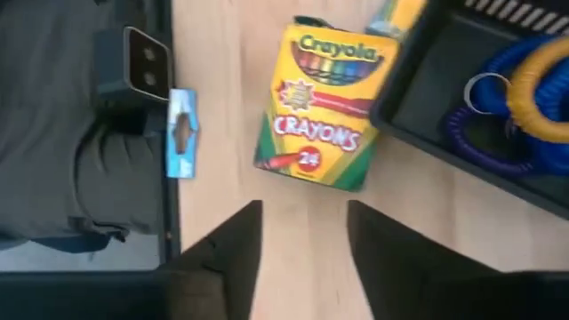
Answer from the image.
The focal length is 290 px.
In the end effector's own frame, reaching the tray located at (465, 29) takes a move of 11 cm right, 7 cm up and 11 cm forward.
Depth-wise, along the approach, the cardboard crayon box located at (318, 133) lies in front of the fingers by 8 cm.
Compared with the jaws, the cardboard crayon box located at (318, 133) is off to the right.
